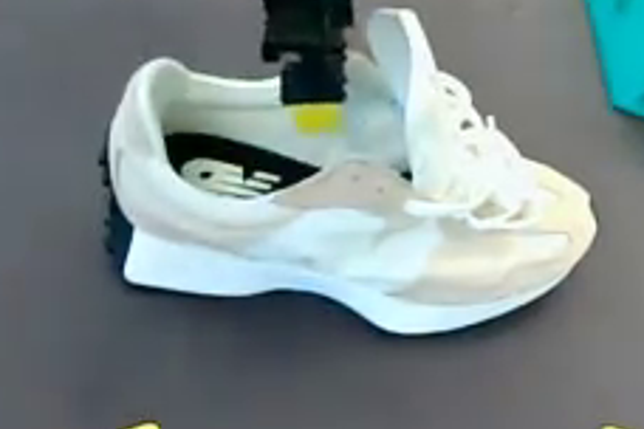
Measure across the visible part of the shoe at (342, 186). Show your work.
True size: about 24.0 cm
Edges: (107, 237), (516, 149)
Apparent size = sqrt((516 - 107)^2 + (237 - 149)^2) = 418 px
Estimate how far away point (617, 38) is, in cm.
52.2
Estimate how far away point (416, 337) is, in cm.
34.4
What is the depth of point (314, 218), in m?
0.273
